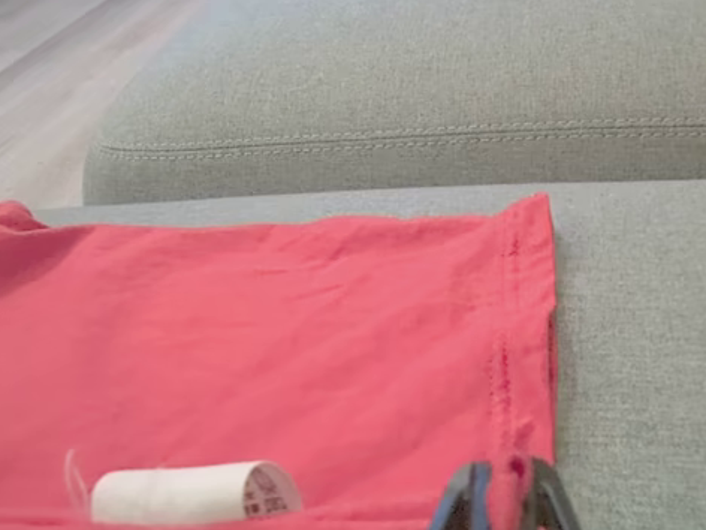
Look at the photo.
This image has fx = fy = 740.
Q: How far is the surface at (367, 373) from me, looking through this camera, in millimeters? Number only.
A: 204
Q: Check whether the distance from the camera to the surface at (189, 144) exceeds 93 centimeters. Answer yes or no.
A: no
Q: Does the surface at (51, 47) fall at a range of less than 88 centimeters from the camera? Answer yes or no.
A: no
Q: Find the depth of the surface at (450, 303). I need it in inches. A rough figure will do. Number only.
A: 9
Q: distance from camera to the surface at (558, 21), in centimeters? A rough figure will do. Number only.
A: 49
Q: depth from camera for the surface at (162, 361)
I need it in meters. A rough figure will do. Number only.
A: 0.23
